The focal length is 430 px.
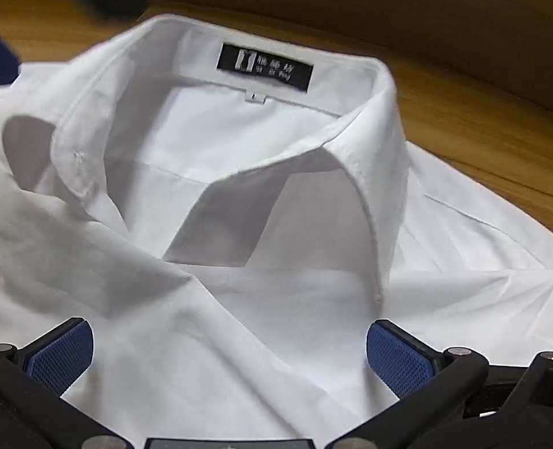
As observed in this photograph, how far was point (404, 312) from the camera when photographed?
0.494ft

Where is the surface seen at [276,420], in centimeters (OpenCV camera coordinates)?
(0.1, 6.0, 12.1)

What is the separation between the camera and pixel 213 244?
14.9 centimetres

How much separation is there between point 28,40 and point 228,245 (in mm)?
242

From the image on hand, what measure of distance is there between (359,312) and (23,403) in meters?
0.11

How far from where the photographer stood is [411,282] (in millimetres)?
153

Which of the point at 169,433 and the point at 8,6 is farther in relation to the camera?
the point at 8,6

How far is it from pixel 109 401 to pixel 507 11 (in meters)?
0.34

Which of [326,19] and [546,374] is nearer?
[546,374]

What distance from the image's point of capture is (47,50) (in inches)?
9.62

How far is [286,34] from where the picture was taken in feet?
0.88

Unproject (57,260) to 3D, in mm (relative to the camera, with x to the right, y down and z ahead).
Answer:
(-80, 13, 141)

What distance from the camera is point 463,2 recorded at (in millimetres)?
255

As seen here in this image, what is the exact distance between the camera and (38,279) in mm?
140

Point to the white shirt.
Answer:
[149, 238]

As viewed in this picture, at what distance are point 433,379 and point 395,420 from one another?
1.8cm

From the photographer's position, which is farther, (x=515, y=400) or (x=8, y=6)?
(x=8, y=6)

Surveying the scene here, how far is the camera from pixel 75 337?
0.359ft
